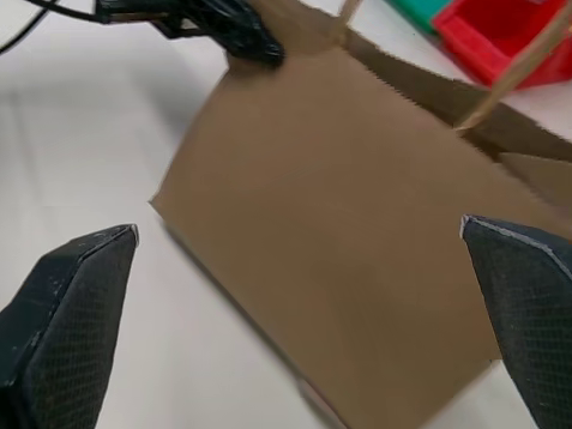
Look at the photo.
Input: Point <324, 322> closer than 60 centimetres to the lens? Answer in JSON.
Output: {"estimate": true}
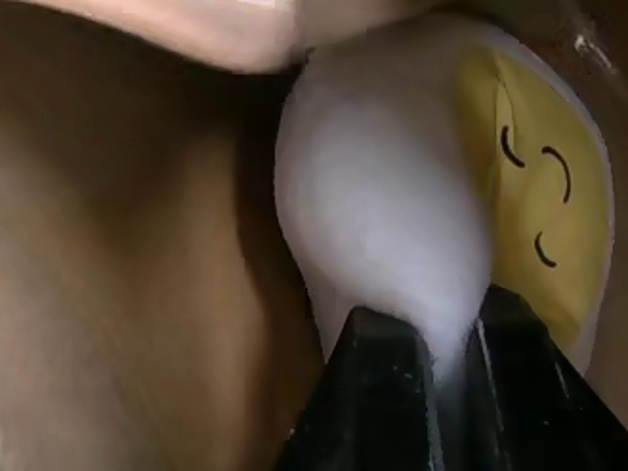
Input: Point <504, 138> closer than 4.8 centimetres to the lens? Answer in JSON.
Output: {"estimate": false}
